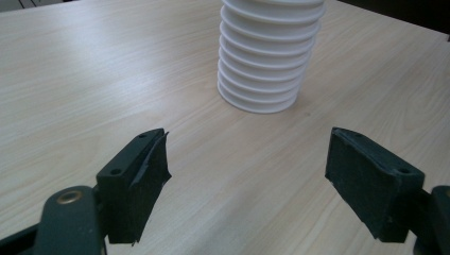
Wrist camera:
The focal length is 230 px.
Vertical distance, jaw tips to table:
6.8 cm
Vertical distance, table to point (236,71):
4.1 cm
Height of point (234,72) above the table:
3.7 cm
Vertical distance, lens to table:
15.4 cm
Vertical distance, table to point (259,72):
4.5 cm
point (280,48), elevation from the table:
6.9 cm
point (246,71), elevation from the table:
4.4 cm
